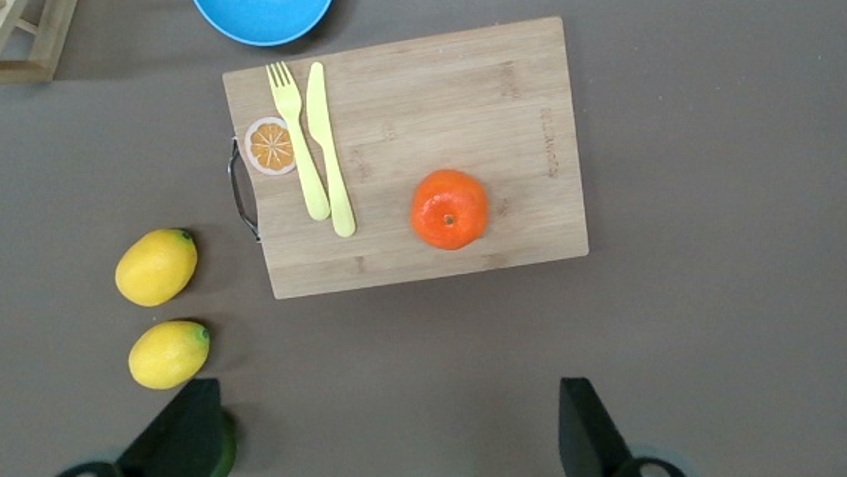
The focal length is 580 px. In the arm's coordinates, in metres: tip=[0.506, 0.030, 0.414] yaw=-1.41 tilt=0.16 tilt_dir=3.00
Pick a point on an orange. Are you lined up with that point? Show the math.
Orange: pixel (450, 203)
Going straight down, the gripper lands at: (436, 139)
Error right in the image ≈ 0.014 m
Error up in the image ≈ -0.048 m
Image right, in the arm's axes = (cos(yaw), sin(yaw)) = (cos(-1.41), sin(-1.41)) = (0.160, -0.987)
Image up, in the arm's axes = (-sin(yaw), cos(yaw)) = (0.987, 0.160)
Move = error right × image right + error up × image up = 0.014 × (0.160, -0.987) + (-0.048) × (0.987, 0.160) = (-0.045, -0.021) m
Target = tip + move = (0.506, 0.030) + (-0.045, -0.021) = (0.461, 0.009) m
Length of the move = √((-0.045)² + (-0.021)²) = 0.050 m
Lined up (within 0.02 m)? 0.050 ≥ 0.02, so no
